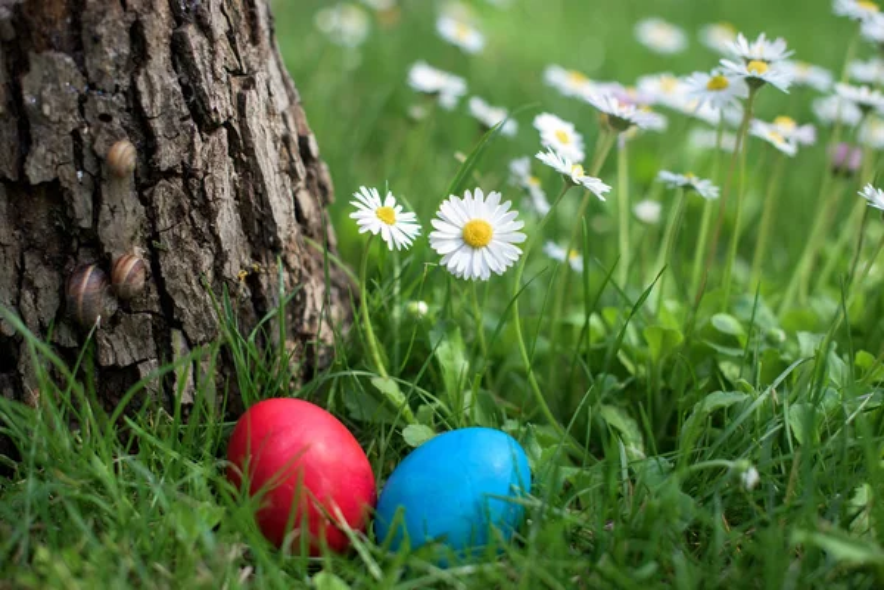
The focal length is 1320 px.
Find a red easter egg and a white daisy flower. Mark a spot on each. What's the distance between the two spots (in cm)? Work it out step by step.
Red easter egg: pixel (302, 471), depth ~ 43.3 cm
White daisy flower: pixel (476, 235), depth ~ 46.5 cm
Offset in the image plane ~ 9.8 cm
Depth offset = 46.5 - 43.3 = 3.2 cm
Distance = sqrt(offset in the image plane**2 + depth offset**2) = sqrt(9.8**2 + 3.2**2) = 10.3 cm
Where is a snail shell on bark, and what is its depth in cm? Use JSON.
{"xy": [89, 295], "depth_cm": 45.2}
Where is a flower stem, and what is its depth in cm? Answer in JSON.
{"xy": [724, 196], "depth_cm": 54.3}
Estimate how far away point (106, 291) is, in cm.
45.9
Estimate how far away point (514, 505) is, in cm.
44.0
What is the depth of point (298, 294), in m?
0.516
